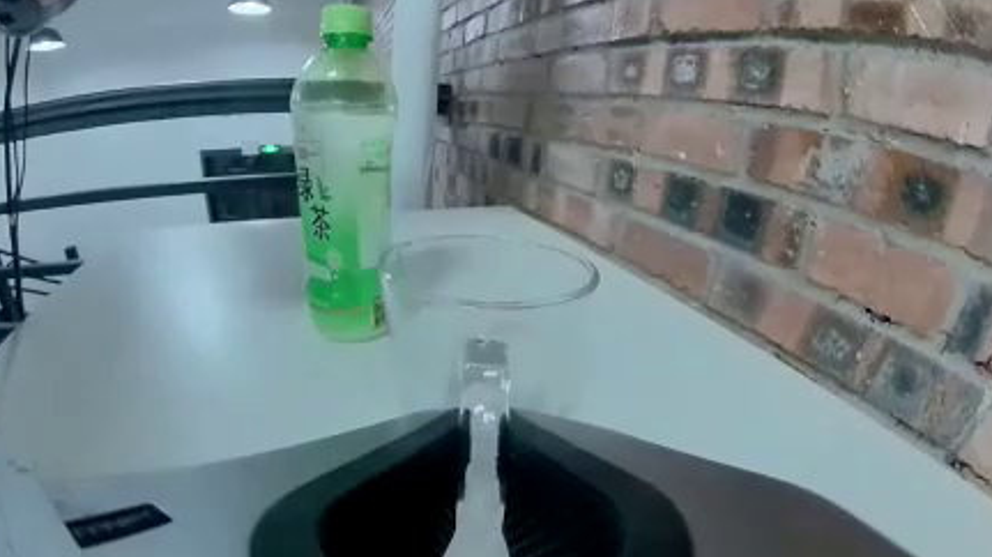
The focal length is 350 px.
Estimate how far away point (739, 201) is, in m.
0.269
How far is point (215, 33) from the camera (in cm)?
365.4
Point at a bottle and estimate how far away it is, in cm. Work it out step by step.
Location: (341, 180)
Endpoints: (298, 172), (390, 172)
Size in the image = 390 - 298 = 92 px
Real size ≈ 6.0 cm
Distance = focal length · real size / size in the image = 350 · 6.0 / 92 = 22.8 cm
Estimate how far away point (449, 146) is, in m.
0.940
